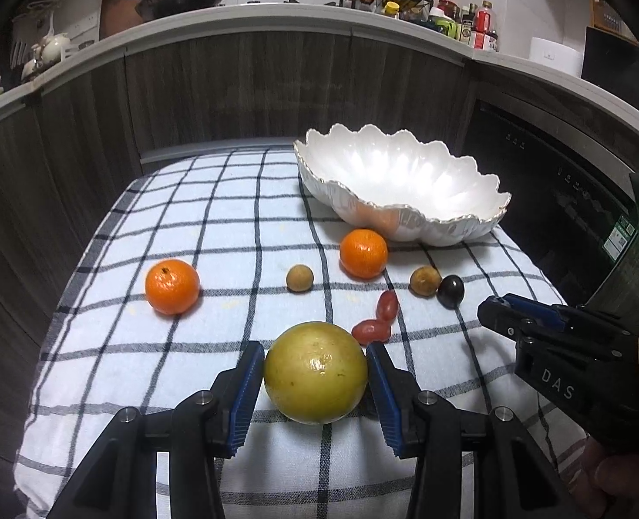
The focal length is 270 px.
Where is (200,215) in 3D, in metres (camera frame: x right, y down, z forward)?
(-0.141, -0.055, 0.295)

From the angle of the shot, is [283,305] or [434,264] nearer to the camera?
[283,305]

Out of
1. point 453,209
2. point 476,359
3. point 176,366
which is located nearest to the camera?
point 176,366

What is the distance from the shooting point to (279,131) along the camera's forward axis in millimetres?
672

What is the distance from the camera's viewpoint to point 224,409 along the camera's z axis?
65 mm

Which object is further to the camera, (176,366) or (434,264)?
(434,264)

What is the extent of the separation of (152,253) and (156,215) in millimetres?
74

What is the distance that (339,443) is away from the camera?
132 millimetres

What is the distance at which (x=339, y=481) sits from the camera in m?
0.113

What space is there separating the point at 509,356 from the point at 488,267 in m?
0.116

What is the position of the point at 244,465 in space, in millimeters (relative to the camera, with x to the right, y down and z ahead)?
(-43, 118, 116)

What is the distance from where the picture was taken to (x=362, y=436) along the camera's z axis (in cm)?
13.6

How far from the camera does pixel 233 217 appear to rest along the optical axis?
0.976 feet

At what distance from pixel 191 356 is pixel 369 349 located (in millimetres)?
133

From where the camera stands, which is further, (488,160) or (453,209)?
(488,160)

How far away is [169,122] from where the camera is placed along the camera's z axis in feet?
1.892

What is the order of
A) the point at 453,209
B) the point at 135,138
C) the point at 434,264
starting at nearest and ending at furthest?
the point at 434,264, the point at 453,209, the point at 135,138

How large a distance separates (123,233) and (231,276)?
167 millimetres

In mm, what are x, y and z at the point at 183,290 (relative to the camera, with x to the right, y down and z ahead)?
(-102, 22, 182)

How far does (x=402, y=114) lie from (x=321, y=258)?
2.115 feet

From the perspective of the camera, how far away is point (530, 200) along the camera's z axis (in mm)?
498

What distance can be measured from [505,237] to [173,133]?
78.9 centimetres

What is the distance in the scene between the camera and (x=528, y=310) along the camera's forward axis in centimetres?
14.2
